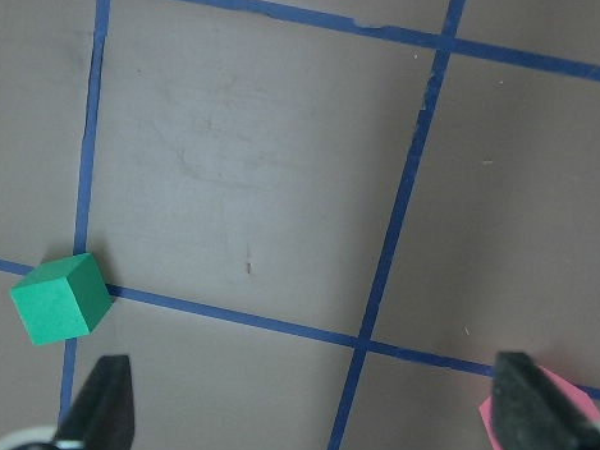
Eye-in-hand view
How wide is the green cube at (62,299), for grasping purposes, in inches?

About 2.6 inches

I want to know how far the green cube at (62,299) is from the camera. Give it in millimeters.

About 445 millimeters

